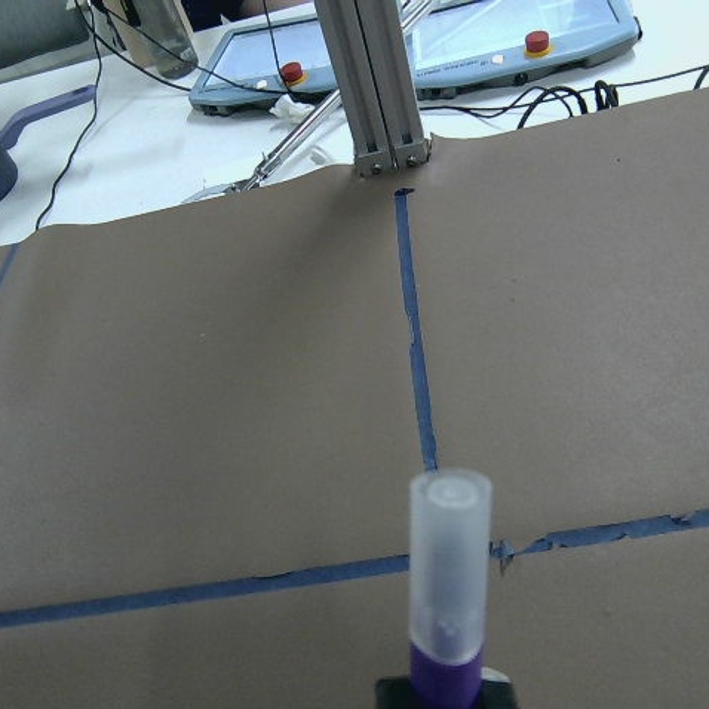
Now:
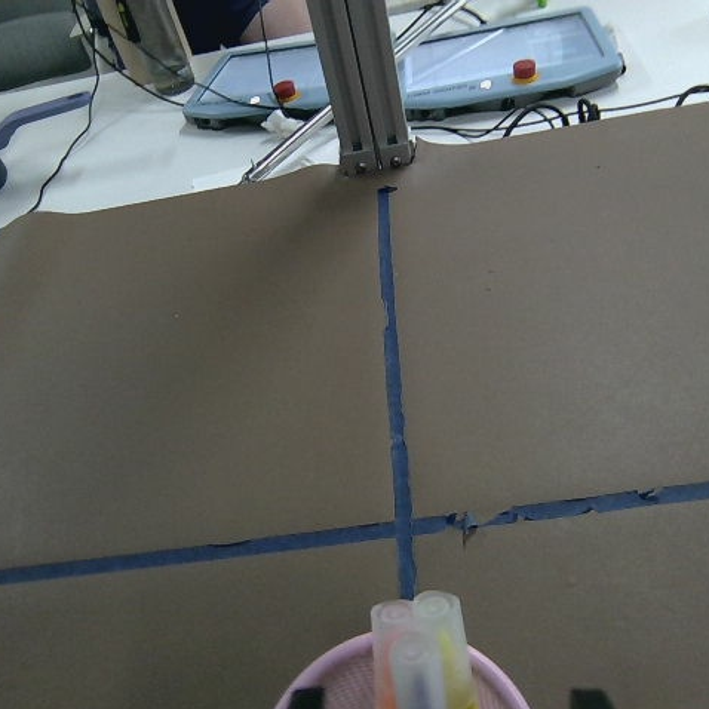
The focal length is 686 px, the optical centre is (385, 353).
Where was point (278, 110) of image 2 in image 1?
[285, 95]
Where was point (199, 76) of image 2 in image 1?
[202, 57]
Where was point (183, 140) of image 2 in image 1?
[191, 128]
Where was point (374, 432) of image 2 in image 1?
[406, 457]
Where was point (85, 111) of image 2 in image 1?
[90, 104]
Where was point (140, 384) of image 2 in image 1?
[172, 409]
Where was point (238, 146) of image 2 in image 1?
[247, 133]
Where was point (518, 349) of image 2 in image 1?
[545, 365]
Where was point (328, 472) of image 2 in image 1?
[363, 500]
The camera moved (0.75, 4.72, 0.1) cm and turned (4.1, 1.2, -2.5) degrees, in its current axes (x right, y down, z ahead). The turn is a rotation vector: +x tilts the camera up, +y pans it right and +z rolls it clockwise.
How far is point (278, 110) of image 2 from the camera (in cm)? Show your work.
Same point in image 1: (285, 95)
Lens distortion: small
Corrected for the turn = (285, 95) rotated by (-4.1, -1.2, 2.5) degrees = (283, 145)
Shift in y = 145 - 110 = 35 px
Pixels from centre = 145 - 353 = -208 px
Depth = (focal length * move down - pixels from centre * move ahead) / shift = (686 * 4.72 - (-208) * 0.1) / 35 = (3237.92 - (-20.8)) / 35 = 3258.72 / 35 = 93.1 cm
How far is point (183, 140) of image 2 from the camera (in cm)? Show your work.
Same point in image 1: (191, 128)
Lens distortion: small
Corrected for the turn = (191, 128) rotated by (-4.1, -1.2, 2.5) degrees = (188, 172)
Shift in y = 172 - 140 = 32 px
Pixels from centre = 172 - 353 = -181 px
Depth = (focal length * move down - pixels from centre * move ahead) / shift = (686 * 4.72 - (-181) * 0.1) / 32 = (3237.92 - (-18.1)) / 32 = 3256.02 / 32 = 101.8 cm
